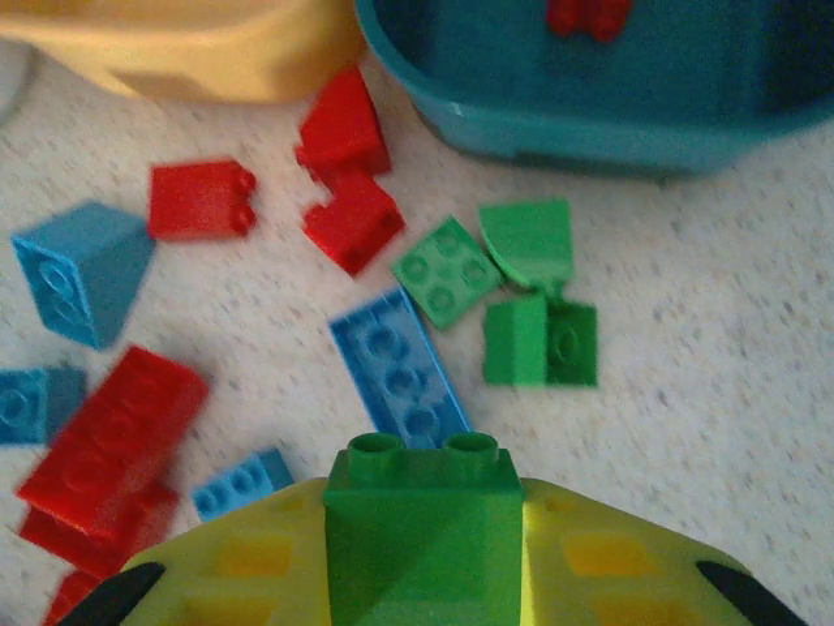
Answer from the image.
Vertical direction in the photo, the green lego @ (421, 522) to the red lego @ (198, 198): up.
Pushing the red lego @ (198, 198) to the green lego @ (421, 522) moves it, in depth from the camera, closer
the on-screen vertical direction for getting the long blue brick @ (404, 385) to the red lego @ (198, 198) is up
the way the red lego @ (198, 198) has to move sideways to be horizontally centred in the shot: right.
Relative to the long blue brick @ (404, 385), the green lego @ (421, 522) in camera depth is closer.
